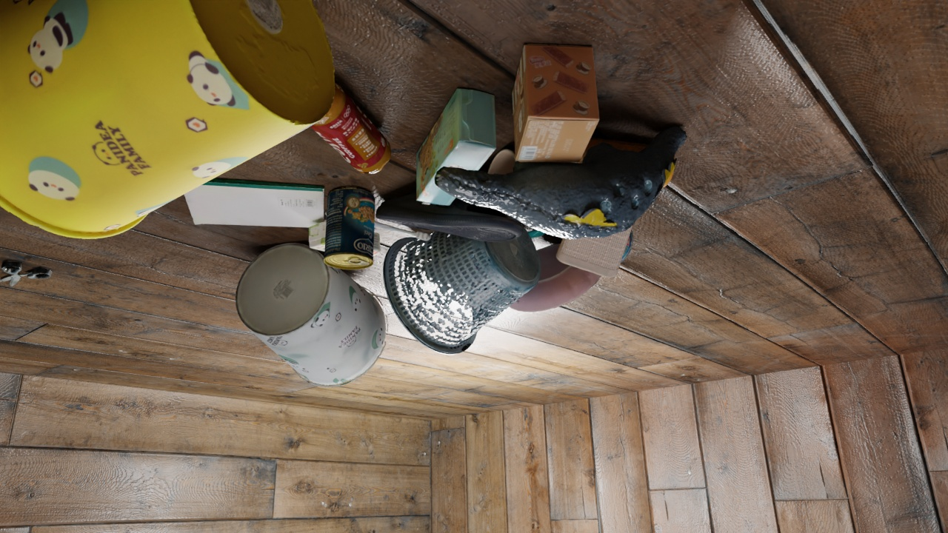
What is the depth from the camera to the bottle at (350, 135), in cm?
81.4
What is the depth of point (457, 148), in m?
0.843
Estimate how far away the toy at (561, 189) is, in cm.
82.0
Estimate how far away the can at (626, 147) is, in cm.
92.2
